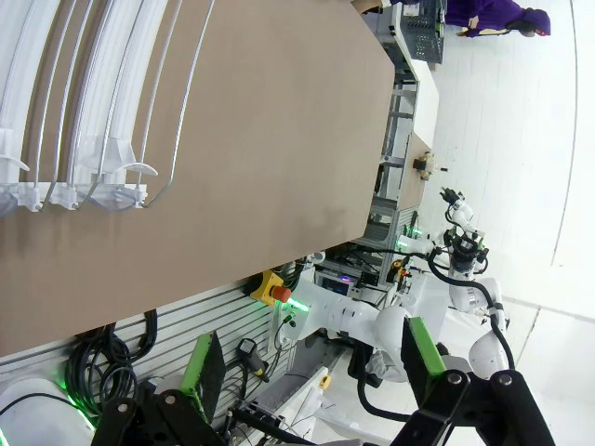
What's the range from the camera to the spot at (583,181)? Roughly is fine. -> 402 centimeters from the camera.
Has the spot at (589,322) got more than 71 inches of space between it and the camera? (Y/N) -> Y
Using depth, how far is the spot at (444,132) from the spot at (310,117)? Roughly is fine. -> Looks like 501 centimeters.
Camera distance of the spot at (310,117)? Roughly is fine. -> It's 61 centimeters away.
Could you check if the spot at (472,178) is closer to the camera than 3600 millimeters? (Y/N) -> N
